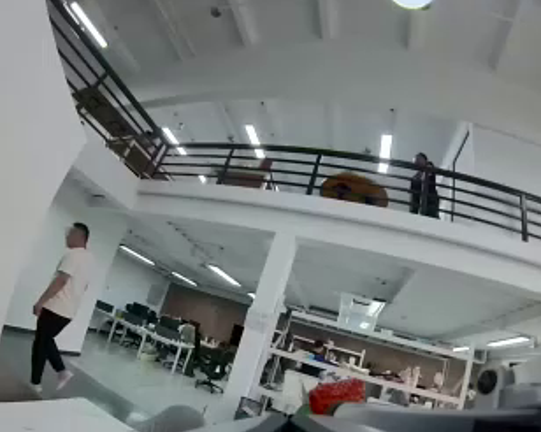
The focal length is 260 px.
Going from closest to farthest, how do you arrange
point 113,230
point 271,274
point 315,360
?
point 315,360 < point 271,274 < point 113,230

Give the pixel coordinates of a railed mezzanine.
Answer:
(436, 201)

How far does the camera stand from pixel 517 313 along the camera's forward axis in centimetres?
299.1

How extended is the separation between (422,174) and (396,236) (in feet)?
3.829

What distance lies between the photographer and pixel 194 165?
13.186 feet

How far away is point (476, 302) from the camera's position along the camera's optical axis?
3.255 meters

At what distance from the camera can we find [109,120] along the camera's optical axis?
3616 millimetres

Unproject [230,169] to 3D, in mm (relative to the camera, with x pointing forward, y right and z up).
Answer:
(3966, -573, 685)

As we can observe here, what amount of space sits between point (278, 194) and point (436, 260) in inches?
71.36

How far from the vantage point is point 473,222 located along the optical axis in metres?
2.739

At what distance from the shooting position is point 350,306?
244.9cm

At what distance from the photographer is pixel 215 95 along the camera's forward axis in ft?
15.935

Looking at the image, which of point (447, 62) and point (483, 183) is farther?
point (447, 62)

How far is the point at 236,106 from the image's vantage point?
257.16 inches

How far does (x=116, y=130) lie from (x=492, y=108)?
5641mm

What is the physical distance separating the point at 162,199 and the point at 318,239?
2208 millimetres

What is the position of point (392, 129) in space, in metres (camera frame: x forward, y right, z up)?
(5.481, 2.554, 1.965)

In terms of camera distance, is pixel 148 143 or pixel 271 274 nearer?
pixel 271 274
